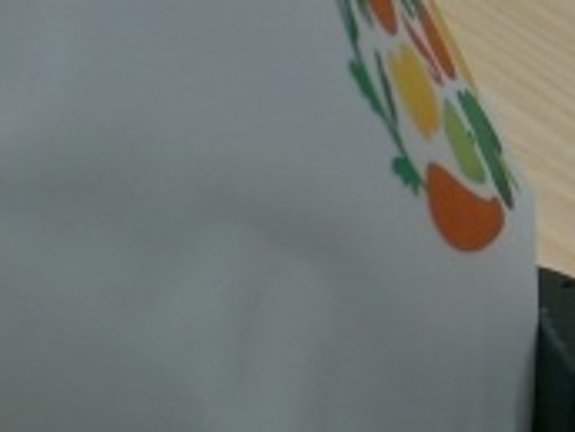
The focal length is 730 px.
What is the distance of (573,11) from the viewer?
10.07 inches

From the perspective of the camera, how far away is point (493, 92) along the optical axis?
226 millimetres

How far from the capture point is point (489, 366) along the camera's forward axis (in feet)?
0.257

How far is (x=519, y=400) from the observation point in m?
0.083

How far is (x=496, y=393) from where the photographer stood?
7.9cm

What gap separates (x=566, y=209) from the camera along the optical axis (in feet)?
0.649

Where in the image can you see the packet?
(91,262)

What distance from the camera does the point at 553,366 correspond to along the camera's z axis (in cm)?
8.1

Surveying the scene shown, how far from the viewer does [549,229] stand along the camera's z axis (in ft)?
0.633
